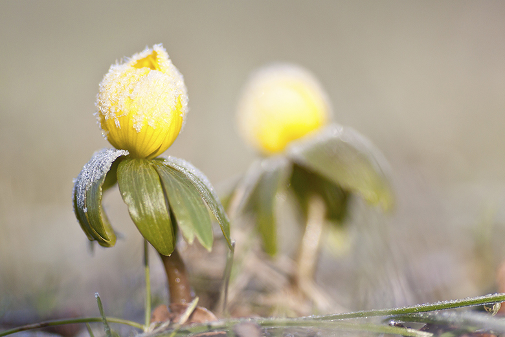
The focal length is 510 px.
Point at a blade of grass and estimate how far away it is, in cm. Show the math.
Position in the image: (226, 281)
Endpoints: (222, 314), (232, 241)
Span in the image = sqrt((232 - 222)^2 + (314 - 241)^2) = 74 px
Real span ≈ 1.6 cm
Distance from the camera = focal length * real span / span in the image = 510 * 1.6 / 74 = 11.0 cm
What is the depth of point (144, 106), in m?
0.098
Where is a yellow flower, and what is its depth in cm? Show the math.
Position in the image: (142, 104)
Endpoints: (133, 157), (154, 45)
Span in the image = sqrt((154 - 133)^2 + (157 - 45)^2) = 114 px
Real span ≈ 2.2 cm
Distance from the camera = focal length * real span / span in the image = 510 * 2.2 / 114 = 9.8 cm
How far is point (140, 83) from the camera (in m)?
0.098
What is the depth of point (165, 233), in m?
0.093
